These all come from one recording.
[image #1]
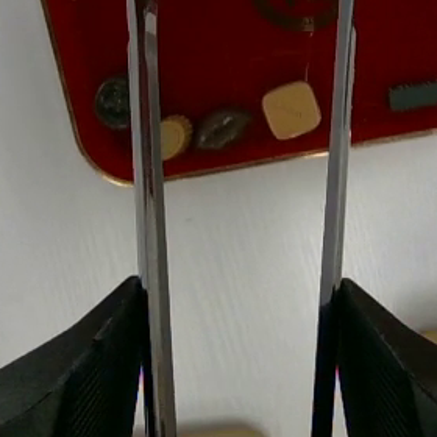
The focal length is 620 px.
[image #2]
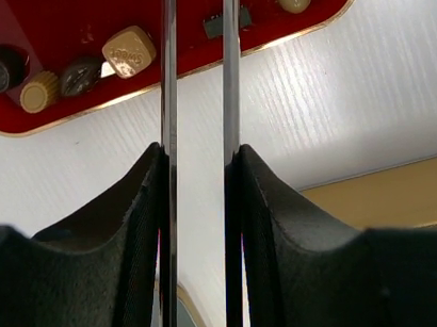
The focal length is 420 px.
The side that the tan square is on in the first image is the right.
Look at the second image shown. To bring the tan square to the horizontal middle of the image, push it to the right.
